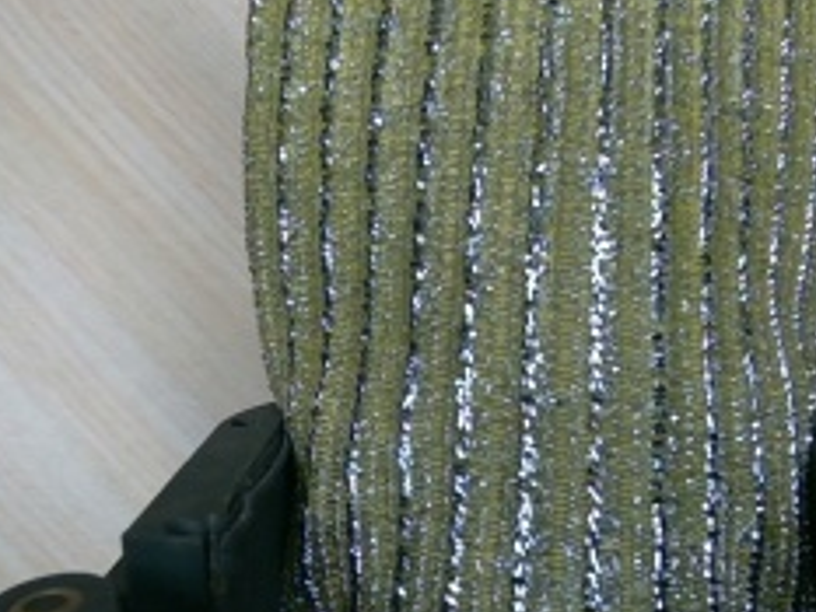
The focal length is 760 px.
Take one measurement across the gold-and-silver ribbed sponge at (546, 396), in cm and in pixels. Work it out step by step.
Physical span ≈ 5.8 cm
Edges: (278, 396), (814, 396)
Apparent span = 814 − 278 = 536 px
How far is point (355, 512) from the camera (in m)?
0.08
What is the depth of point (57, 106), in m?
0.15
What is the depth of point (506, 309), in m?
0.07
